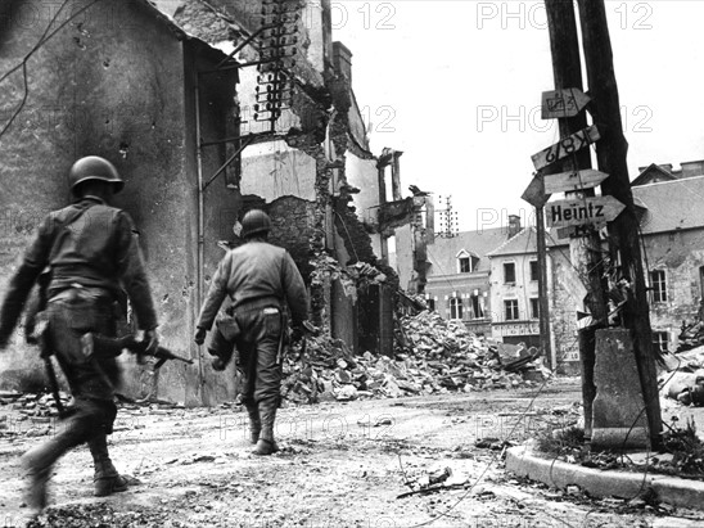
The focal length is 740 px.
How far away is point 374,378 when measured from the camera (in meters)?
18.1

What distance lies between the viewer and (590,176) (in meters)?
5.59

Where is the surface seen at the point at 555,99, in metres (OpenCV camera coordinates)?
(1.56, -1.26, 5.66)

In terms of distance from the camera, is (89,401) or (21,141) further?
(21,141)

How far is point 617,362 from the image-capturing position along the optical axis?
17.6ft

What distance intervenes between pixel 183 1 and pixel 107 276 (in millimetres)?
14248

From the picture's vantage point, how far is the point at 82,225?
13.9 ft

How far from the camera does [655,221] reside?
42.5 metres

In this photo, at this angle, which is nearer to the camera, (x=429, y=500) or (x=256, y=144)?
(x=429, y=500)

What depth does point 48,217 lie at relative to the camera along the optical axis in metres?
4.27

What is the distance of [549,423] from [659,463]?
10.4ft

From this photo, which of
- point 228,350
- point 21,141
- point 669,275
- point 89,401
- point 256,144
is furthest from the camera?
point 669,275

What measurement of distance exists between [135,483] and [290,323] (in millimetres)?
2898

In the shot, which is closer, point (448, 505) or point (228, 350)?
point (448, 505)

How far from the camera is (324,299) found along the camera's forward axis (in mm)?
19276

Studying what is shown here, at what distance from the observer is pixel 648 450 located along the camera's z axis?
5.14 m

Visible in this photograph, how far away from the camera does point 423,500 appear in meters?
4.43

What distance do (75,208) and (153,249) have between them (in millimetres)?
9658

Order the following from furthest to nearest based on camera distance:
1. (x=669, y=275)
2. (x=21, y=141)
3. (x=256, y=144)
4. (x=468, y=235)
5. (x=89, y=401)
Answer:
(x=468, y=235), (x=669, y=275), (x=256, y=144), (x=21, y=141), (x=89, y=401)

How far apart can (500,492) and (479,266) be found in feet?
200

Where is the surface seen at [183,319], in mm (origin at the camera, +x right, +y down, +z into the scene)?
(-3076, 1006, 13411)

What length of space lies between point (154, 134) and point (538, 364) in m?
18.7

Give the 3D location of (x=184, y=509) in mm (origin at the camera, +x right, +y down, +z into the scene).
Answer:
(-935, 1369, 4109)
